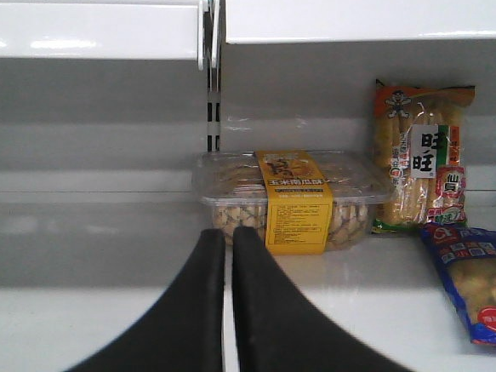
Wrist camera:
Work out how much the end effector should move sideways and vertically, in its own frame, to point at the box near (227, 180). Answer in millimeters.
right 6 / down 145
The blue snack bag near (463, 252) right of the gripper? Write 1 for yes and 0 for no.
1
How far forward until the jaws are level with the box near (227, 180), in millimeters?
367
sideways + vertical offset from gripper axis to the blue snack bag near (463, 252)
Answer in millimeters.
right 262 / down 196
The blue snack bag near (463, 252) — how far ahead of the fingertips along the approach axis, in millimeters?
288
